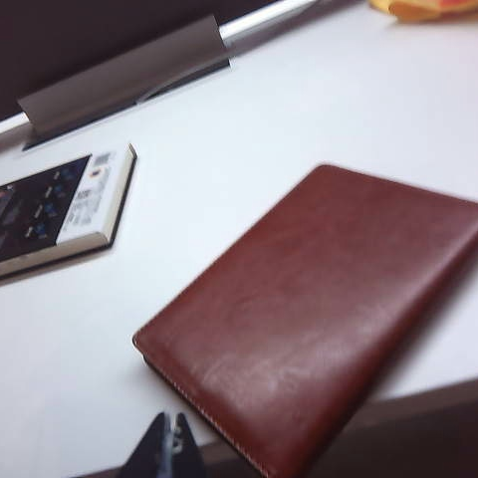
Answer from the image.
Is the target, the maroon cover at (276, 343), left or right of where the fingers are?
Right.
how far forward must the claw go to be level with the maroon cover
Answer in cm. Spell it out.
Fourteen centimetres.
